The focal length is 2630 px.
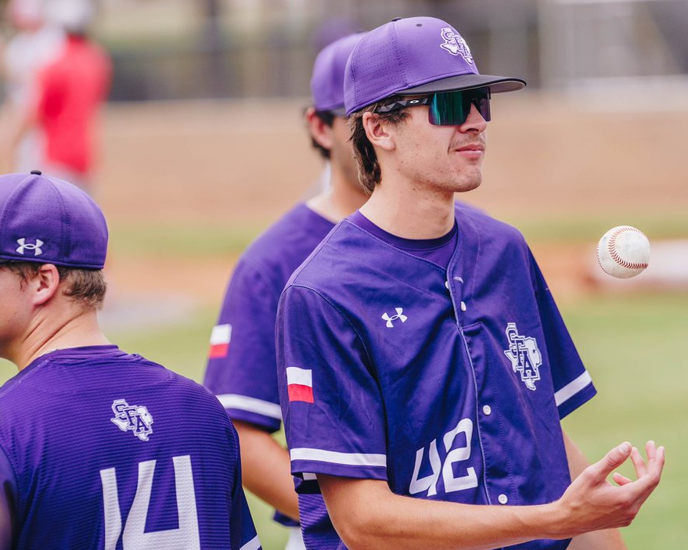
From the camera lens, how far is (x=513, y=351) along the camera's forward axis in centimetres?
556

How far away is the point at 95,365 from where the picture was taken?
5.14 metres

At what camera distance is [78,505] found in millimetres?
4757

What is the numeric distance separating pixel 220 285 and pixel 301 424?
2241cm

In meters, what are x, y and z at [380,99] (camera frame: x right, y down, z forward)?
(0.08, -0.37, 5.54)

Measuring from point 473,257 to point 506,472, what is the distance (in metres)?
0.59

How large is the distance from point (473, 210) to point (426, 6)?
41.0 m

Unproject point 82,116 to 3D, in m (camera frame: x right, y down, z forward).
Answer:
(-2.24, -1.36, 22.55)

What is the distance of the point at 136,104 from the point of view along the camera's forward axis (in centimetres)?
4077

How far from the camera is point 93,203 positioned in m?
5.79

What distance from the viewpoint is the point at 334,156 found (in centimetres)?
752

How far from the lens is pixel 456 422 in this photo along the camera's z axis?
5274mm

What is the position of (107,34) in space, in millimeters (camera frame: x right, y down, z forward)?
(-5066, -5150, 56370)

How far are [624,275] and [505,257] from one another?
0.78m

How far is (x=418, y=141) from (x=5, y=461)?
131 centimetres

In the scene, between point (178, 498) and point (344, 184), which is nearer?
point (178, 498)

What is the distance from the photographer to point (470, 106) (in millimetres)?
5541

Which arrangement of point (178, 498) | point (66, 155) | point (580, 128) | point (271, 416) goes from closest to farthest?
point (178, 498) < point (271, 416) < point (66, 155) < point (580, 128)

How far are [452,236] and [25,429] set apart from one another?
4.26 feet

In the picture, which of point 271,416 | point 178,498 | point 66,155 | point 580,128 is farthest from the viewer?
point 580,128

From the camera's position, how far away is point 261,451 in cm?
699

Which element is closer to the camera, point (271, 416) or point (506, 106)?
point (271, 416)

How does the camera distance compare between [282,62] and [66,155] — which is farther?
[282,62]
